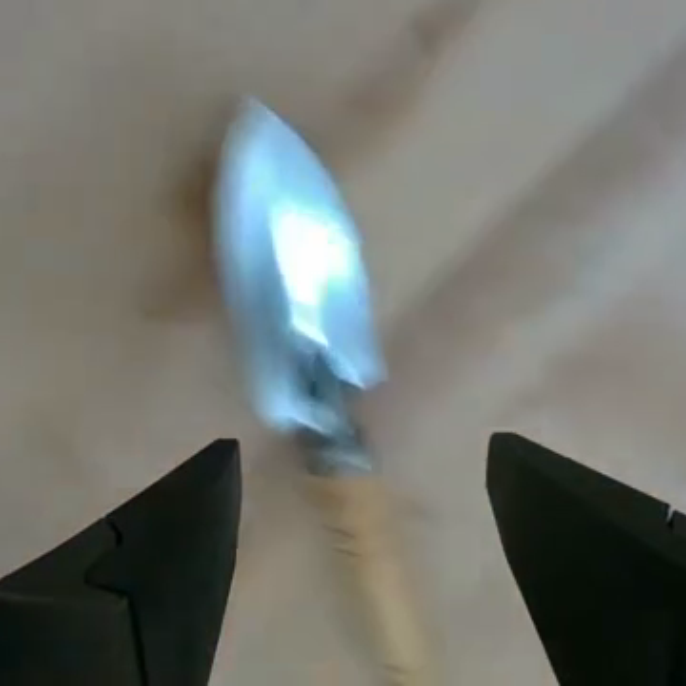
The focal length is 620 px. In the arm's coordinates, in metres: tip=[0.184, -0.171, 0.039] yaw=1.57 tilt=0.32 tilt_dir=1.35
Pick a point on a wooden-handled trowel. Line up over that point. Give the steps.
Wooden-handled trowel: at (292, 286)
Spot straight below the gripper: (296, 369)
Offset right in the picture ≈ -0.001 m
Offset up in the picture ≈ 0.020 m
Picture right, in the arm's axes = (cos(yaw), sin(yaw)) = (cos(1.57), sin(1.57)) = (0.001, 1.000)
Picture up, in the arm's axes = (-sin(yaw), cos(yaw)) = (-1.000, 0.001)
Move = offset right × picture right + offset up × picture up = -0.001 × (0.001, 1.000) + 0.020 × (-1.000, 0.001) = (-0.020, -0.001) m
Goal = tip + move = (0.184, -0.171) + (-0.020, -0.001) = (0.164, -0.172) m
Length of the move = √((-0.020)² + (-0.001)²) = 0.02002 m
Lined up already (within 0.02 m)? 0.02002 ≥ 0.02, so no
